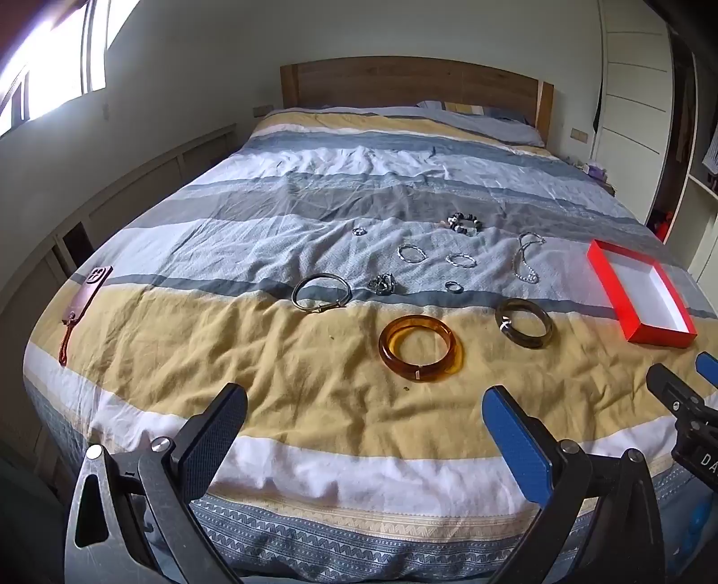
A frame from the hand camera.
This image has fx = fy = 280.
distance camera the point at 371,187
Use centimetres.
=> Around 57.1 centimetres.
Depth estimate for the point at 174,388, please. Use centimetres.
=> Around 23.1 centimetres.
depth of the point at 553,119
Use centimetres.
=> Around 129.9 centimetres.
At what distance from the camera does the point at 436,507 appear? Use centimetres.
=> Around 14.9 centimetres.
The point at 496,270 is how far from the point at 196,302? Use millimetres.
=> Around 407 millimetres.
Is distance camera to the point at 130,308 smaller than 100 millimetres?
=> No.
